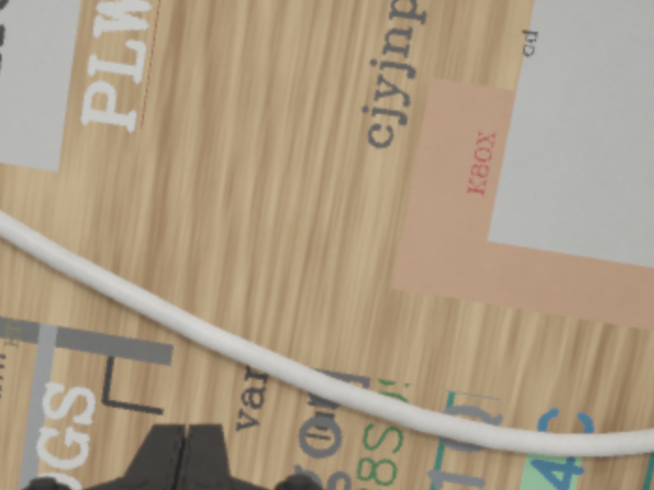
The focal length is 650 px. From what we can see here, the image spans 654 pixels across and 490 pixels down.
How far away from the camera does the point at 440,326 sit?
0.180 metres

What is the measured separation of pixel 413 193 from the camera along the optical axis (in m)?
0.179

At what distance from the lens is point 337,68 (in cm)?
17.7

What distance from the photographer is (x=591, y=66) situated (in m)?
0.184

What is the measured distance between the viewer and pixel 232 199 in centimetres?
17.4

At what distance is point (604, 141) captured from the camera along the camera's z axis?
0.185 m

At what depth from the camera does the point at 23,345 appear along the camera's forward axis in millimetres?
167
